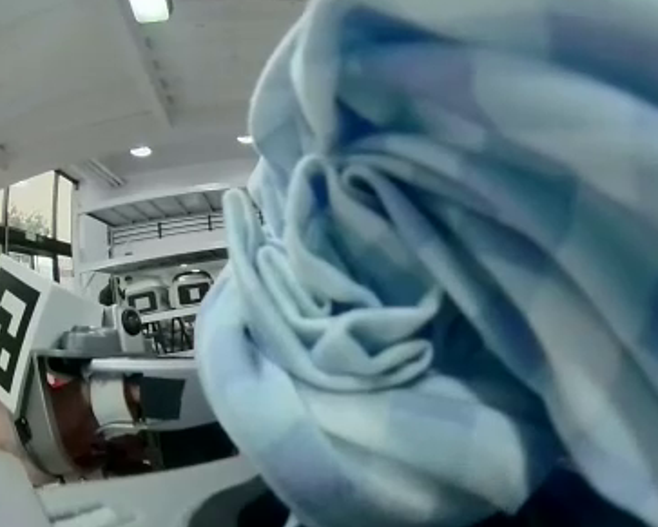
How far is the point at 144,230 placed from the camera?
2.600 meters

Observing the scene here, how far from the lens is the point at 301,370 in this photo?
0.225 feet

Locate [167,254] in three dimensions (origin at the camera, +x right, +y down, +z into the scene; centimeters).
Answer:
(-128.3, -9.7, 212.4)

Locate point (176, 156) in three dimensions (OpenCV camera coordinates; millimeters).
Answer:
(-1684, -1185, 2900)

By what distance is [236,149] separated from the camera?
2973 mm

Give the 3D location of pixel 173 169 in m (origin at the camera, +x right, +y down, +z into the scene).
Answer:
(-1.710, -1.043, 2.894)

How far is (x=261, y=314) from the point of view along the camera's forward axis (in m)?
0.076

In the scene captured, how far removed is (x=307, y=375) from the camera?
68 mm

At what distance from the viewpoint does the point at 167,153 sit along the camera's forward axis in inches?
110.79

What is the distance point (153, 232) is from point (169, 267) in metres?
0.518

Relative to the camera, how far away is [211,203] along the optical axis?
2565 mm

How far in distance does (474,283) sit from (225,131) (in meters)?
3.290

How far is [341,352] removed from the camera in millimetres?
67

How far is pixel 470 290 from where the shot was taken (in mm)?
59
